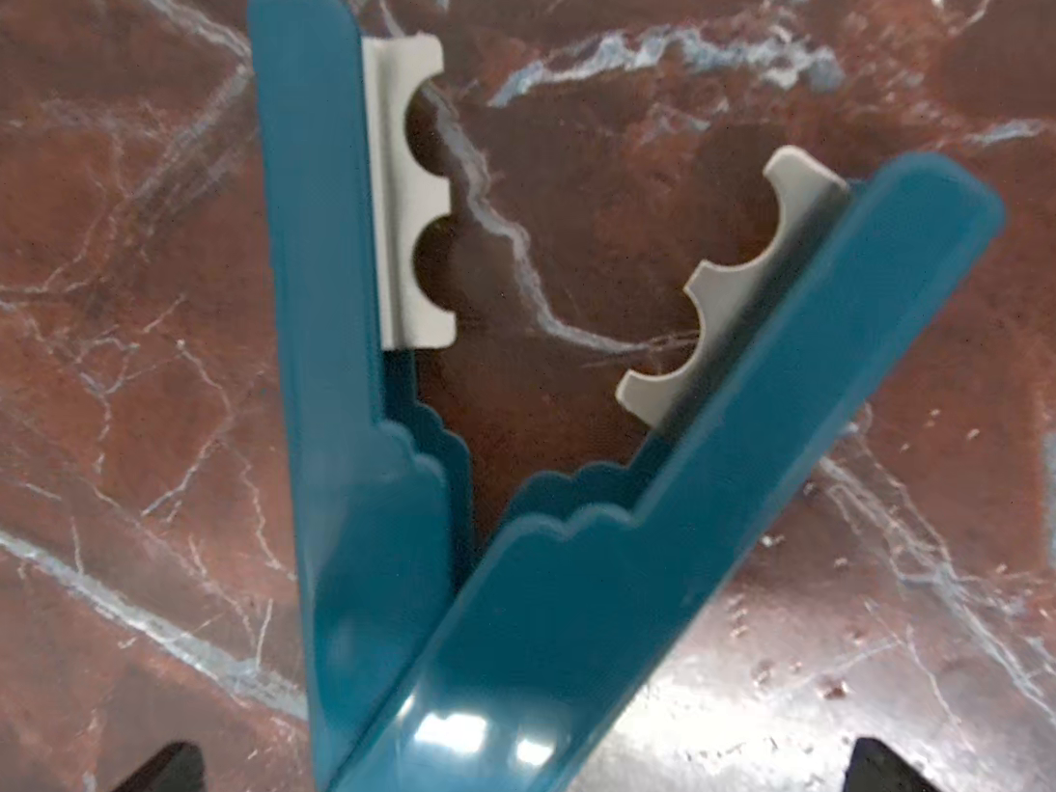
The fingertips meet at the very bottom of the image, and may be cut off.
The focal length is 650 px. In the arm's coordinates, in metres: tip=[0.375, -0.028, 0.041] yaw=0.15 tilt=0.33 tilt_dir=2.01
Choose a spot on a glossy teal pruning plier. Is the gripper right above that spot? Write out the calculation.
Glossy teal pruning plier: at (500, 598)
Spot straight below the gripper: (524, 759)
Error right in the image: about -0.003 m
Error up in the image: about 0.024 m
Image right, in the arm's axes = (cos(yaw), sin(yaw)) = (cos(0.15), sin(0.15)) = (0.989, 0.149)
Image up, in the arm's axes = (-sin(yaw), cos(yaw)) = (-0.149, 0.989)
Move = error right * image right + error up * image up = -0.003 * (0.989, 0.149) + 0.024 * (-0.149, 0.989) = (-0.007, 0.023) m
Goal = tip + move = (0.375, -0.028) + (-0.007, 0.023) = (0.368, -0.005) m
Length of the move = sqrt((-0.007)^2 + 0.023^2) = 0.024 m
Lined up (within 0.02 m)? 0.024 >= 0.02, so no
